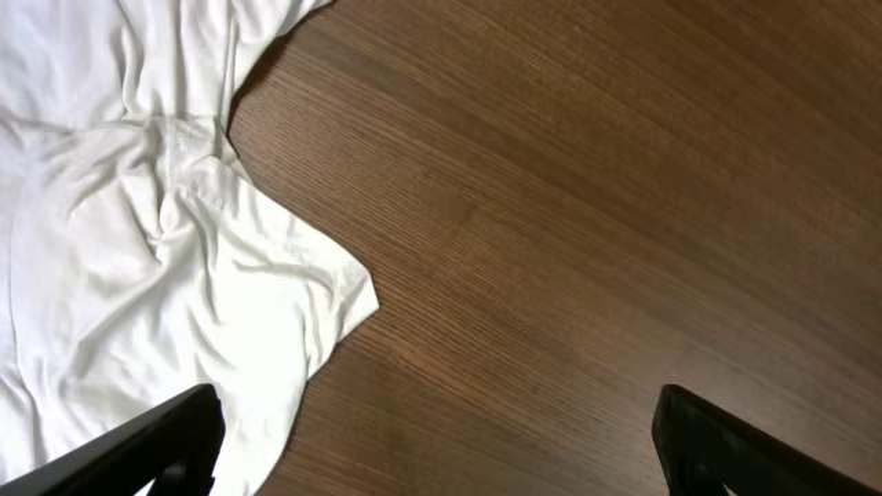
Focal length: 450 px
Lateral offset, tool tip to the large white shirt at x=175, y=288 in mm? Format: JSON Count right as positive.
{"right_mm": -130}

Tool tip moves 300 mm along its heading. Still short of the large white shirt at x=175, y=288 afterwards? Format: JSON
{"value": false}

